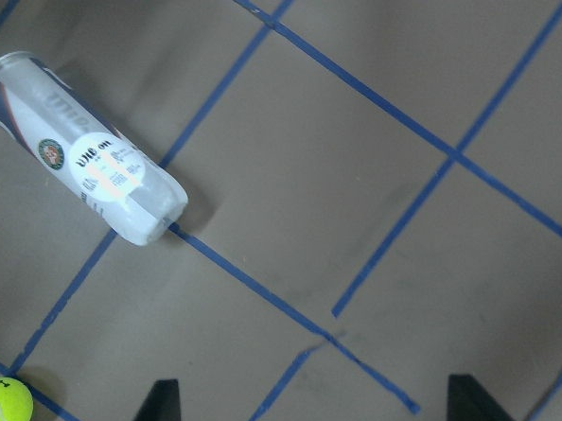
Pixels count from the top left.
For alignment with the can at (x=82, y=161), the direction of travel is left.
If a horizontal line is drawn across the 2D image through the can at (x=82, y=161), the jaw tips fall below it.
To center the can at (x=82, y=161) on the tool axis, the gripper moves 0.190 meters left and 0.093 meters up.
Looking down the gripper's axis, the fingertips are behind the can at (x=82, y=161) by 0.244 meters.
